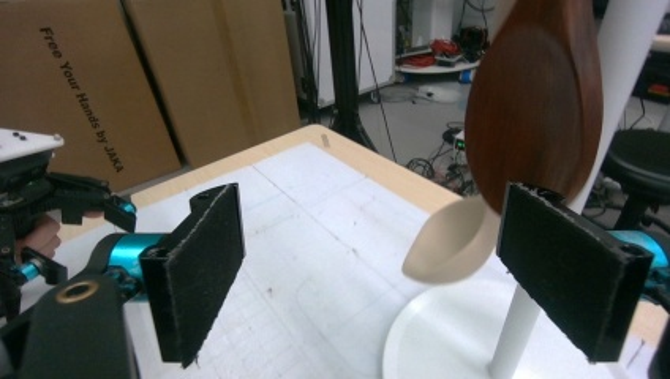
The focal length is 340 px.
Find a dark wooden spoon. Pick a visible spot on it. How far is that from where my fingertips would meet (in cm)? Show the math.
Where the fingertips would meet: pixel (362, 208), depth ~ 11.2 cm
Dark wooden spoon: pixel (533, 114), depth ~ 14.5 cm
Ahead = object depth - fingertip depth = 14.5 - 11.2 = 3.3 cm
Right of the fingertips ~ 7.5 cm
Down from the fingertips ~ -3.8 cm
Total distance = sqrt(ahead**2 + right**2 + down**2) = sqrt(3.3**2 + 7.5**2 + (-3.8)**2) = 9.0 cm
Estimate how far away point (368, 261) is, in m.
0.439
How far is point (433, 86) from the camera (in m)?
2.788
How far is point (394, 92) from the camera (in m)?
2.792
